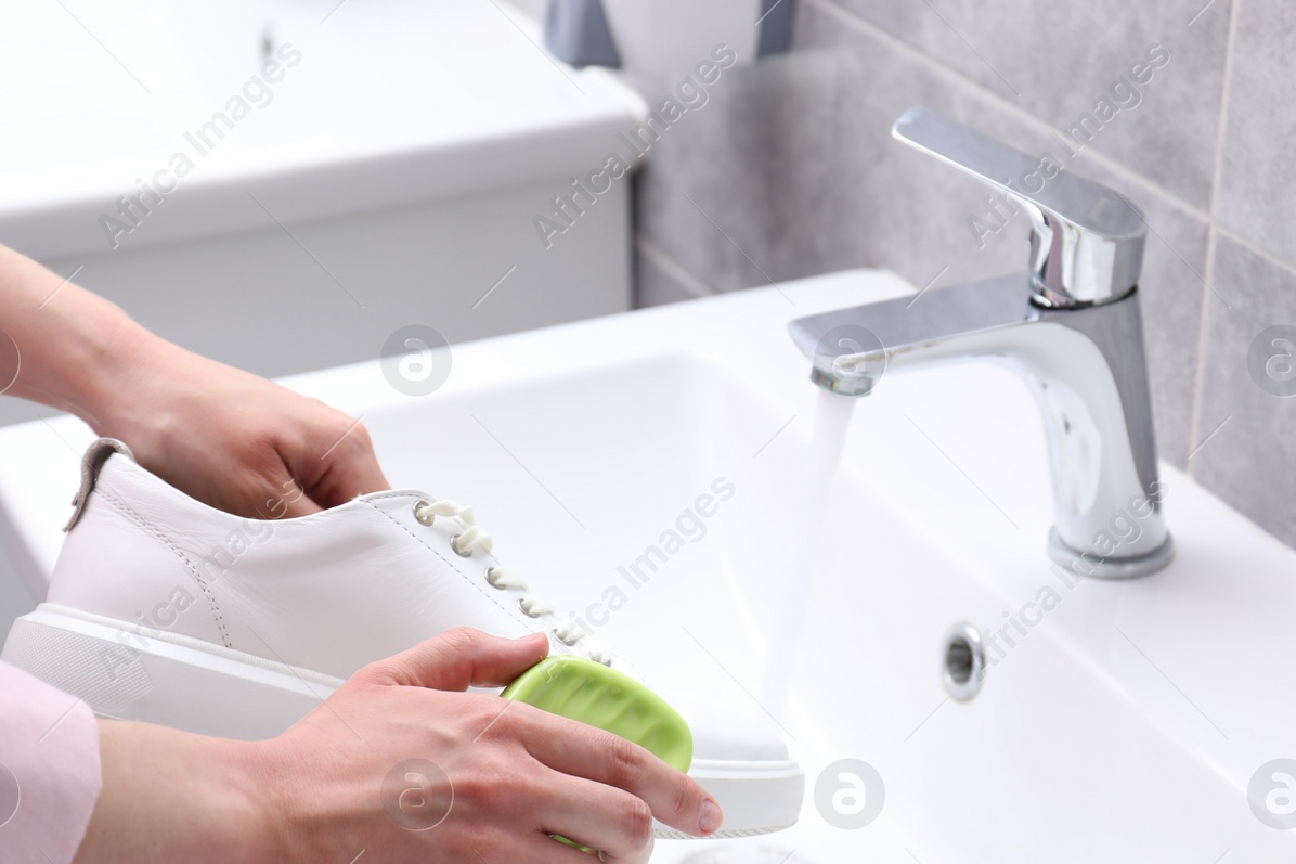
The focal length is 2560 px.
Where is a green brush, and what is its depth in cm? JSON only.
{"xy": [581, 705], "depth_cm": 82.9}
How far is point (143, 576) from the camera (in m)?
0.862
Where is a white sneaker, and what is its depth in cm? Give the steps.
Pixel: (315, 619)
Edges: (59, 564), (801, 772)
Size in the image = sqrt((801 - 59)^2 + (772 - 564)^2) = 771 px
Physical size: about 26.2 cm
Distance = focal length * physical size / size in the image = 2560 * 26.2 / 771 = 87.0 cm
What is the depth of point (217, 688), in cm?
86.7
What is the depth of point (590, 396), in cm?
116.2
